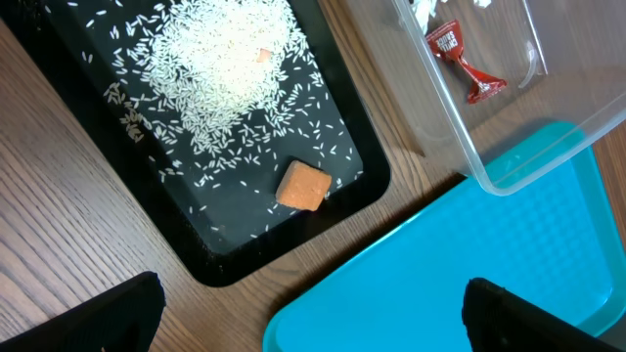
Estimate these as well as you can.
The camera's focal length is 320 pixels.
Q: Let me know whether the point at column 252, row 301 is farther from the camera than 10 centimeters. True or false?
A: True
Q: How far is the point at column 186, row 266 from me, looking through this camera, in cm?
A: 24.9 centimeters.
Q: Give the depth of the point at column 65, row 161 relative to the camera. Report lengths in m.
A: Depth: 0.252 meters.
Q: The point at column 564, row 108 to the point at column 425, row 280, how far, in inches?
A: I'd say 9.6 inches.
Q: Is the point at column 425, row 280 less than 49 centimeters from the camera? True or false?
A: True
